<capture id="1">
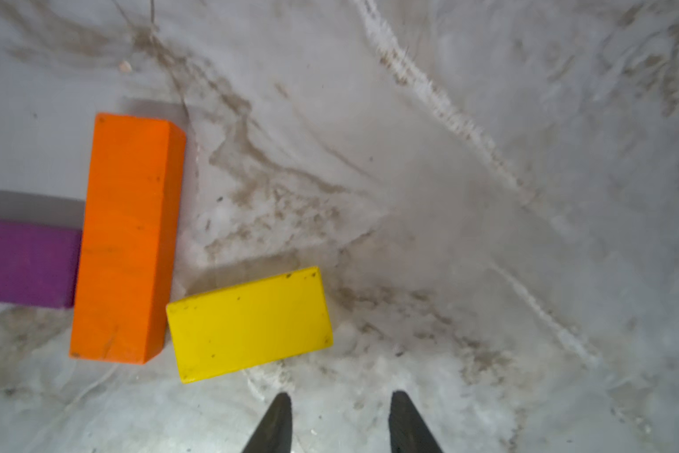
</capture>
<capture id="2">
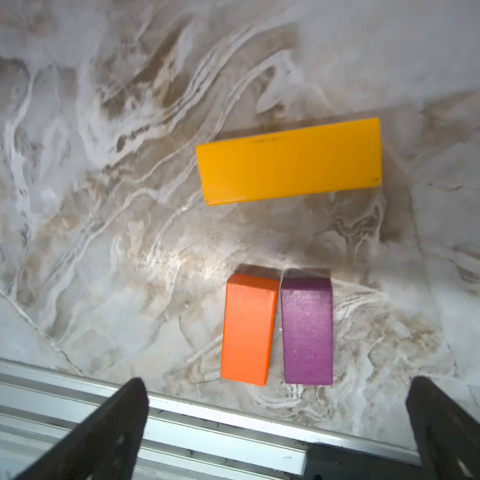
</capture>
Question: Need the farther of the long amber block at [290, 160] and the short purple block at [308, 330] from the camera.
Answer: short purple block

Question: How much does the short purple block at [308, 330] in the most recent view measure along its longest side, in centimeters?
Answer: 6.2

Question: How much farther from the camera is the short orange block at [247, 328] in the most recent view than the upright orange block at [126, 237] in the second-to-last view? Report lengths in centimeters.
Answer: 4.3

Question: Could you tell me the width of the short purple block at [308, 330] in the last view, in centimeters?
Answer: 2.9

